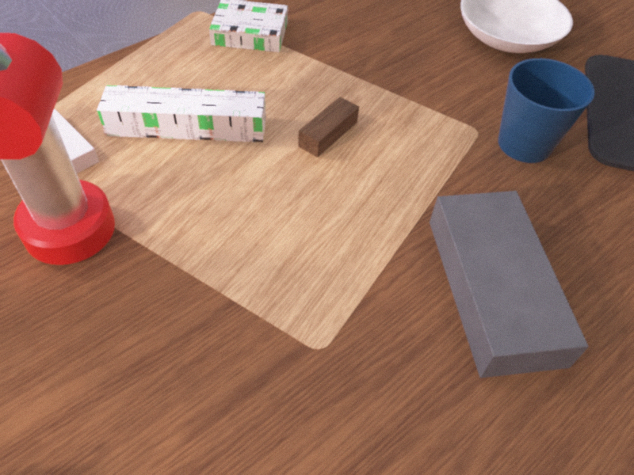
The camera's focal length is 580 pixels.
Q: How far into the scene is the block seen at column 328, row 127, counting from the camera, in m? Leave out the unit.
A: 0.661
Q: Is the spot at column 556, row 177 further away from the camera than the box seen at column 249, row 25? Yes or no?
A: no
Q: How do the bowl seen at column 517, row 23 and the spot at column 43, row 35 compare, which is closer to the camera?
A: bowl seen at column 517, row 23
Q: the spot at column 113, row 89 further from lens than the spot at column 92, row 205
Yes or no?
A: yes
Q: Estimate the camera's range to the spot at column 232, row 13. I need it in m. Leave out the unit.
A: 0.794
